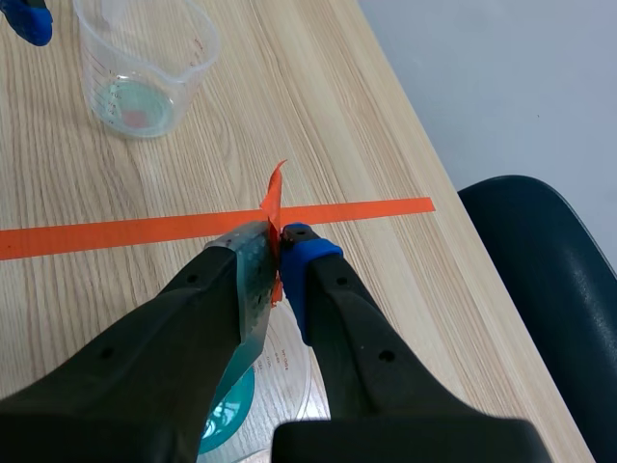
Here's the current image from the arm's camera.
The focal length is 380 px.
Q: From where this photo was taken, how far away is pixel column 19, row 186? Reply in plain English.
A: Looking through the camera, pixel column 19, row 186 is about 24.7 cm away.
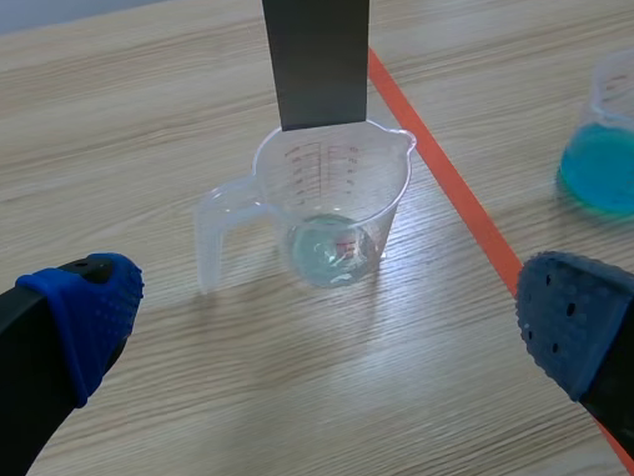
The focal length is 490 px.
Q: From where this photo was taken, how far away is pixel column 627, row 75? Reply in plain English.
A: Looking through the camera, pixel column 627, row 75 is about 36.7 cm away.
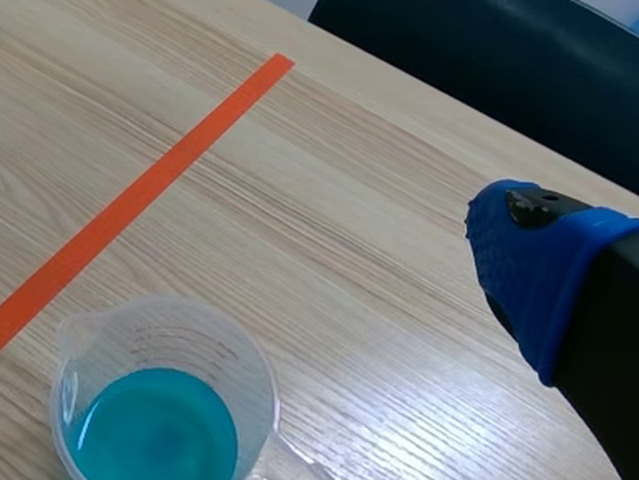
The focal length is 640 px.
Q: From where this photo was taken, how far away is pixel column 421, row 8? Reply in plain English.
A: Looking through the camera, pixel column 421, row 8 is about 58.1 cm away.
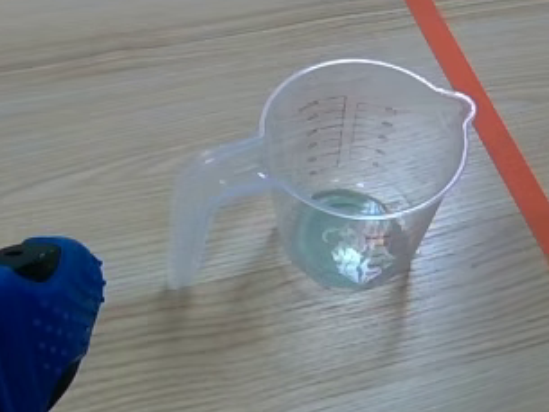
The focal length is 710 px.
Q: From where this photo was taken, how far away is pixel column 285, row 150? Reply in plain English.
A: Looking through the camera, pixel column 285, row 150 is about 36.3 cm away.
